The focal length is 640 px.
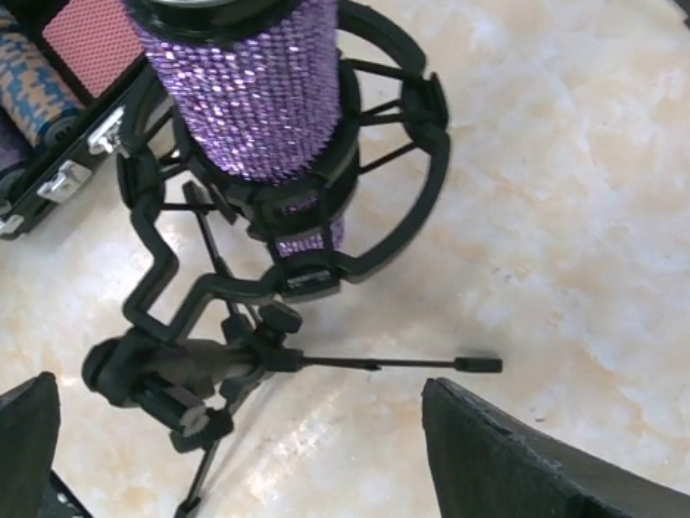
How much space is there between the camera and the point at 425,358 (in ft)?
1.127

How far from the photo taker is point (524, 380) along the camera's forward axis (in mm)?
335

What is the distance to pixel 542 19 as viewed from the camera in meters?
0.359

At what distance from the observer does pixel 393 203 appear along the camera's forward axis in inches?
14.06

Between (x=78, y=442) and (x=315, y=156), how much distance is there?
285 millimetres

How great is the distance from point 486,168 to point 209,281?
0.217 m

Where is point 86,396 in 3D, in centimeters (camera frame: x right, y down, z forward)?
(-15.9, 8.4, 36.9)

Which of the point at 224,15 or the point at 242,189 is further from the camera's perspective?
the point at 242,189

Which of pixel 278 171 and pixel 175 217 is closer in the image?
pixel 278 171

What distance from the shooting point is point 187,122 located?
0.153 metres

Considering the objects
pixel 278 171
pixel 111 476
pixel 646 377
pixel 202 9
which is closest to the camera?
pixel 202 9

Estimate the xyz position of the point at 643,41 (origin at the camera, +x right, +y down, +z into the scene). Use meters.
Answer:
(0.148, -0.108, 0.349)

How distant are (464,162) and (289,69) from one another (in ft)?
0.786

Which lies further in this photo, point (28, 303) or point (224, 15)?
point (28, 303)

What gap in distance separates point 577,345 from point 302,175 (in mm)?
216

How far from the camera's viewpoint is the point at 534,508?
9.2 centimetres

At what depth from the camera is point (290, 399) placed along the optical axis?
1.151 feet

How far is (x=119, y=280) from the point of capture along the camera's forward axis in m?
0.376

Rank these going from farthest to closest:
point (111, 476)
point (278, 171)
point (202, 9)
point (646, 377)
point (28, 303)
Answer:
point (28, 303) → point (111, 476) → point (646, 377) → point (278, 171) → point (202, 9)

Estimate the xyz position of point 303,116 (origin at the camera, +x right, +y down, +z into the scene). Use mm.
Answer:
(-10, -32, 148)

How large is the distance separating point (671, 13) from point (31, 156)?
13.83 inches

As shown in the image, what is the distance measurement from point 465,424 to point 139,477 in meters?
0.294

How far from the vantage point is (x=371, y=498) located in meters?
0.338
